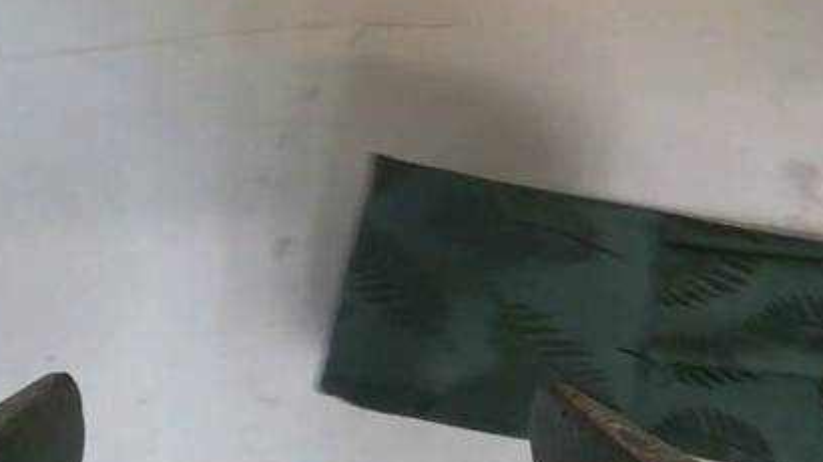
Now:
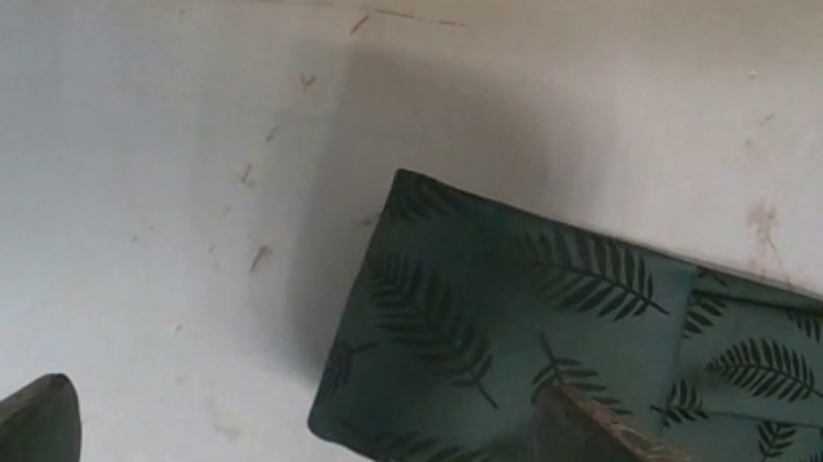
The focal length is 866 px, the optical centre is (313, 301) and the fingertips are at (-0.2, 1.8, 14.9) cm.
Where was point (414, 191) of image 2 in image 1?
[382, 171]
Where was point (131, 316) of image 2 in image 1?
[176, 303]
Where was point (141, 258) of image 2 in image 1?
[180, 254]
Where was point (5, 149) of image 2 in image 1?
[67, 175]
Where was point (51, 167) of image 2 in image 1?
[103, 186]
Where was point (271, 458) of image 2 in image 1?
[308, 423]
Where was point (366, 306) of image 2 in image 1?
[349, 273]
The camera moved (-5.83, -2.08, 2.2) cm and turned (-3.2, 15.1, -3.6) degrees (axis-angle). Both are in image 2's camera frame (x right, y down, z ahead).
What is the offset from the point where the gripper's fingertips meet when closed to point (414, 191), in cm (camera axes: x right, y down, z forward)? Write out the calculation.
Match in image 1: (382, 171)
Lens distortion: small
With the camera's turn undone = (382, 171) rotated by (3.2, -15.1, 3.6) degrees = (161, 116)
Shift in x = 161 − 414 = -253 px
Pixels from centre = 161 − 313 = -152 px
Depth = (focal length × move right − pixels from centre × move ahead) ÷ shift = (866 × (-5.83) − (-152) × 2.2) ÷ (-253) = (-5048.78 − (-334.4)) ÷ (-253) = -4714.38 ÷ (-253) = 18.6 cm
Right of the camera = (x − centre x) × depth ÷ focal length = (414 − 313) × 18.6 ÷ 866 = 2.2 cm
Down from the camera = (y − centre y) × depth ÷ focal length = (191 − 301) × 18.6 ÷ 866 = -2.4 cm
From the fingertips = (right, down, depth) − fingertips = (2.2, -2.4, 18.6) − (-0.2, 1.8, 14.9) = (2.4, -4.2, 3.7) cm
If I closed now, would that point be between the fingertips? no
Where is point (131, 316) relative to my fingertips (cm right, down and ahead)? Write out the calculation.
Match in image 1: (176, 303)
Lens distortion: small
With the camera's turn undone = (176, 303) rotated by (3.2, -15.1, 3.6) degrees = (-73, 236)
Shift in x = -73 − 131 = -204 px
Pixels from centre = -73 − 313 = -386 px
Depth = (focal length × move right − pixels from centre × move ahead) ÷ shift = (866 × (-5.83) − (-386) × 2.2) ÷ (-204) = (-5048.78 − (-849.2)) ÷ (-204) = -4199.58 ÷ (-204) = 20.6 cm
Right of the camera = (x − centre x) × depth ÷ focal length = (131 − 313) × 20.6 ÷ 866 = -4.3 cm
Down from the camera = (y − centre y) × depth ÷ focal length = (316 − 301) × 20.6 ÷ 866 = 0.4 cm
From the fingertips = (right, down, depth) − fingertips = (-4.3, 0.4, 20.6) − (-0.2, 1.8, 14.9) = (-4.1, -1.4, 5.7) cm
If I closed now, would that point be between the fingertips? no
